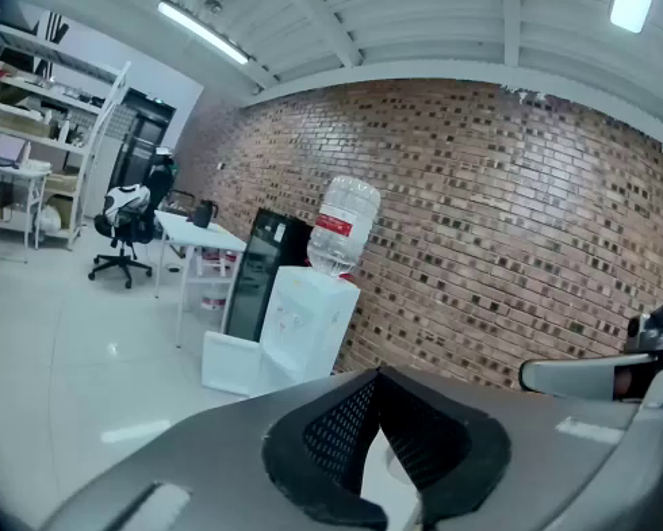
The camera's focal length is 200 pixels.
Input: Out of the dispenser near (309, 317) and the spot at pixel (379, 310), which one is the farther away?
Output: spot at pixel (379, 310)
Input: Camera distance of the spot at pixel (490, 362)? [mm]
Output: 802
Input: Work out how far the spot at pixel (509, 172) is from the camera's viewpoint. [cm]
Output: 77.0
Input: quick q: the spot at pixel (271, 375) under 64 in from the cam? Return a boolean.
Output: True
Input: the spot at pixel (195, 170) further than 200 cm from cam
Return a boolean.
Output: True
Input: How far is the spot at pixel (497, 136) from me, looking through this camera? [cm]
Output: 79.7
